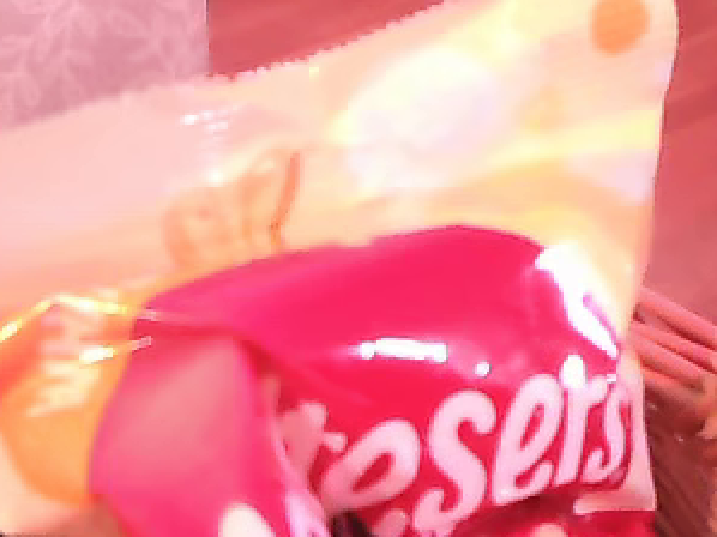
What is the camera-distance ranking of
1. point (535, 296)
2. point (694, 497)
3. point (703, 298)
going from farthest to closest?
point (703, 298), point (694, 497), point (535, 296)

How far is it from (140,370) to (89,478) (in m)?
0.012

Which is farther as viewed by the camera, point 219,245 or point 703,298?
point 703,298

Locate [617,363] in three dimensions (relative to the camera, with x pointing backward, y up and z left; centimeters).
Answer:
(-13.8, -1.2, -3.2)

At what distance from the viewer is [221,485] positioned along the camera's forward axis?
3.77 inches

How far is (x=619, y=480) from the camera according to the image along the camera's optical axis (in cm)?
14.3

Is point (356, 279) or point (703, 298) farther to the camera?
point (703, 298)

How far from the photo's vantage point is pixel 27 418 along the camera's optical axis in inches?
3.96

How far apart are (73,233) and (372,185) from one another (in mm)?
35

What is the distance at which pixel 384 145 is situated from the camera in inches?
4.88

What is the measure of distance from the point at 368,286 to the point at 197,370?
0.92 inches

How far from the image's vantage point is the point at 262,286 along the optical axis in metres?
0.112

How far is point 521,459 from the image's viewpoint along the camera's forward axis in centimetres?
13.0

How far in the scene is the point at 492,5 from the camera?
0.429 ft

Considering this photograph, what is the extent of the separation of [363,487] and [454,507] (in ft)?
0.044

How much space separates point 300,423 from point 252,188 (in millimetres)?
26

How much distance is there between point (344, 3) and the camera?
570 millimetres

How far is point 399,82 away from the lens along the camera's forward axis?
125mm

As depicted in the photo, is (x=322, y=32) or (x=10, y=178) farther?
(x=322, y=32)

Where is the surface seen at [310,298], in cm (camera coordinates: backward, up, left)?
(-11.4, -0.3, 0.5)

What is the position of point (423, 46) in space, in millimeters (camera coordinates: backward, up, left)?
(-127, 25, -7)

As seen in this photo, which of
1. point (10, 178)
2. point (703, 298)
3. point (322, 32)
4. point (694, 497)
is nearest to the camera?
point (10, 178)
